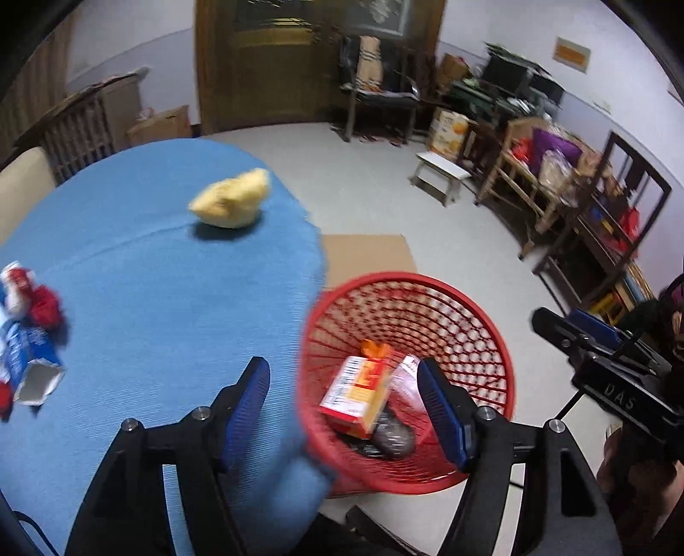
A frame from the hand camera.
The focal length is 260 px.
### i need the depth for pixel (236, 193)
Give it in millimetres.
Roughly 217 mm.

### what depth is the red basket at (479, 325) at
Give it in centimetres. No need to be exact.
29 cm or so.

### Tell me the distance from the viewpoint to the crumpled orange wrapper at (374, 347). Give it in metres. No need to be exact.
About 0.36 m from the camera.

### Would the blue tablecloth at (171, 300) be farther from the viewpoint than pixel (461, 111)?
no

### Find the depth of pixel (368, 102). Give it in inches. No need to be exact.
The depth is 61 in.

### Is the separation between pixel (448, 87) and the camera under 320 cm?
yes

